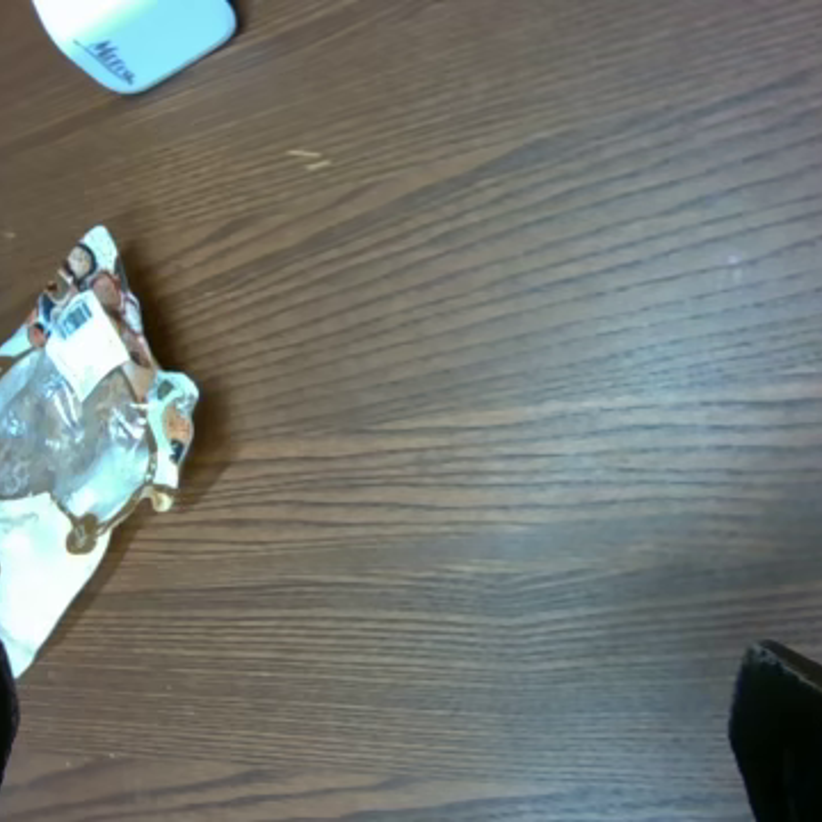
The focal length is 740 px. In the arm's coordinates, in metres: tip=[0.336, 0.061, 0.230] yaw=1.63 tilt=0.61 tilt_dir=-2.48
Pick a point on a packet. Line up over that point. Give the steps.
Packet: pixel (65, 448)
Where the gripper would land: (580, 524)
Offset right in the image ≈ -0.266 m
Offset up in the image ≈ 0.032 m
Image right, in the arm's axes = (cos(yaw), sin(yaw)) = (cos(1.63), sin(1.63)) = (-0.059, 0.998)
Image up, in the arm's axes = (-sin(yaw), cos(yaw)) = (-0.998, -0.059)
Move = offset right · image right + offset up · image up = -0.266 · (-0.059, 0.998) + 0.032 · (-0.998, -0.059) = (-0.016, -0.267) m
New position = tip + move = (0.336, 0.061) + (-0.016, -0.267) = (0.320, -0.206) m
Length of the move = √((-0.016)² + (-0.267)²) = 0.267 m
Lined up to begin with (within 0.02 m)? 0.267 ≥ 0.02, so no
